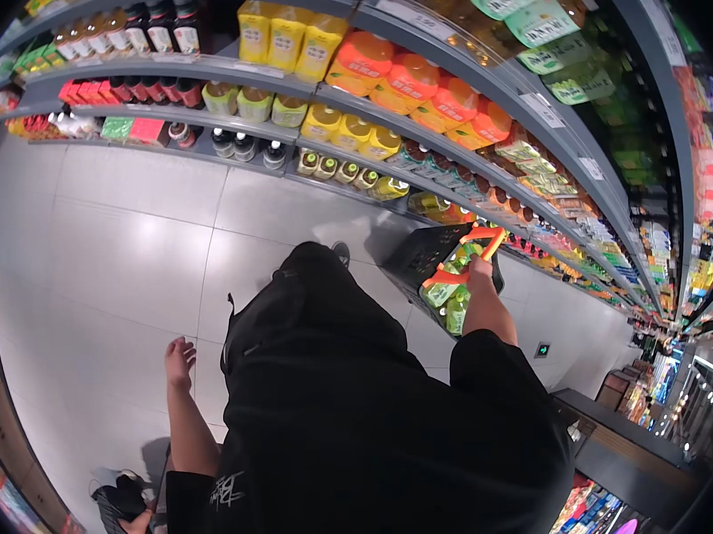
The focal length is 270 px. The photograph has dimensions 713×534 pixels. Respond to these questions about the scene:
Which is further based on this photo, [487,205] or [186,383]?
[487,205]

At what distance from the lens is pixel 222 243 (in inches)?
49.58

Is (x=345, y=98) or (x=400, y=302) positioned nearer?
(x=345, y=98)

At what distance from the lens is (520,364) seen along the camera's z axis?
0.29 meters

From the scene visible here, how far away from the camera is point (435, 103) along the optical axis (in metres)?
0.45

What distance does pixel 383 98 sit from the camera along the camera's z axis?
47.7 centimetres

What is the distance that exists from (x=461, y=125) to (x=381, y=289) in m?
1.42

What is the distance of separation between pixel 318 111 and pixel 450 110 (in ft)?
1.28

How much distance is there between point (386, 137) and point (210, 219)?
3.143 feet

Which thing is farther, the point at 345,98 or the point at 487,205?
the point at 487,205

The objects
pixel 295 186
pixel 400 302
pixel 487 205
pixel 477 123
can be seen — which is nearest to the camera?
pixel 477 123

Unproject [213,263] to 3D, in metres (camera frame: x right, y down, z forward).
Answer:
(-0.726, -0.020, 1.260)

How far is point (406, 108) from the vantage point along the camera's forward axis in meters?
0.49

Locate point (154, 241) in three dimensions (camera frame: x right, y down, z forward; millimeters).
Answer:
(-1086, -145, 1174)

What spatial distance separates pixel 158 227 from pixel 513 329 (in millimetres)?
1551

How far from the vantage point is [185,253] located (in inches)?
48.19

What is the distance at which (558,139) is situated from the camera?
1.177 feet

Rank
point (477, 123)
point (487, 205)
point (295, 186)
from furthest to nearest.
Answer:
point (295, 186), point (487, 205), point (477, 123)

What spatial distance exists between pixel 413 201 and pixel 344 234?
408mm

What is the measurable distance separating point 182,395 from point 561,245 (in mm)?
1732

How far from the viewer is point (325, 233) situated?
1.41 metres

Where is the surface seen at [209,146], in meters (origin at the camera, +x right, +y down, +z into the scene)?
(-0.683, -0.573, 1.057)

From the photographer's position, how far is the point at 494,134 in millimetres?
475
